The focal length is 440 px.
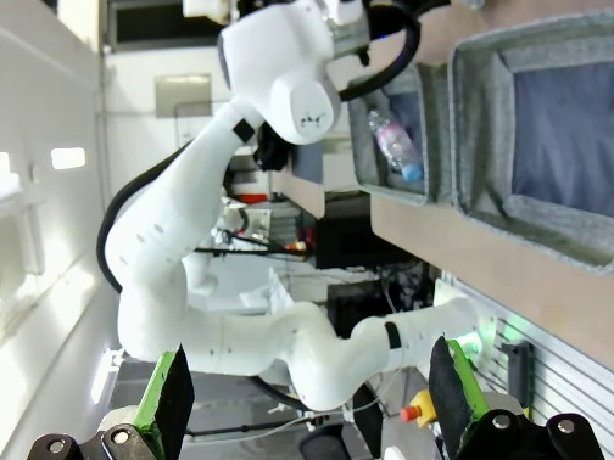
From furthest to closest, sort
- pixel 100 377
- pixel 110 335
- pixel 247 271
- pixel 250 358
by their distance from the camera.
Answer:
pixel 110 335
pixel 100 377
pixel 247 271
pixel 250 358

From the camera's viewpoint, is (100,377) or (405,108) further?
(100,377)

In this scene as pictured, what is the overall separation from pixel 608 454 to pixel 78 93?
15.366ft

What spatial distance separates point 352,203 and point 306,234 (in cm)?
27.8

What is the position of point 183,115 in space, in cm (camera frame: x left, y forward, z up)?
(146.8, 513.8, 139.0)

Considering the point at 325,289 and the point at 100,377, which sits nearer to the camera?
the point at 325,289

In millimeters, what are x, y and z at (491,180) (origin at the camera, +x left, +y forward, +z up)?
(-242, 554, 65)

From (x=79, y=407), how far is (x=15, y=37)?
2.936m

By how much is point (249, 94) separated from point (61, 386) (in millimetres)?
3255

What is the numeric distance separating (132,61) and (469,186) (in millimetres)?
5261

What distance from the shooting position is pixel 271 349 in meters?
0.789

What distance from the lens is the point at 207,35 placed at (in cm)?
502.7

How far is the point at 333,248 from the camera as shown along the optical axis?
198.3 cm

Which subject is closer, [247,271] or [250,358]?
[250,358]

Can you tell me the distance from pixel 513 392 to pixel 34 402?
2.860 m

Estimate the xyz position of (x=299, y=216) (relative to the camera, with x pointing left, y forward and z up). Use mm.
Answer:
(37, 2155, 67)

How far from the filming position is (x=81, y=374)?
335.1 centimetres

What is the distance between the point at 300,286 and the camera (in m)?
3.072

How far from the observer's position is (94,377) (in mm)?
3702

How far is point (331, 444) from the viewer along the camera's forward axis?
248.4cm

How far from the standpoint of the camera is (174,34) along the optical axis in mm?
4920

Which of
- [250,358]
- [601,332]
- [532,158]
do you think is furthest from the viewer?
[250,358]

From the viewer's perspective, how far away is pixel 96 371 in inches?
149.87
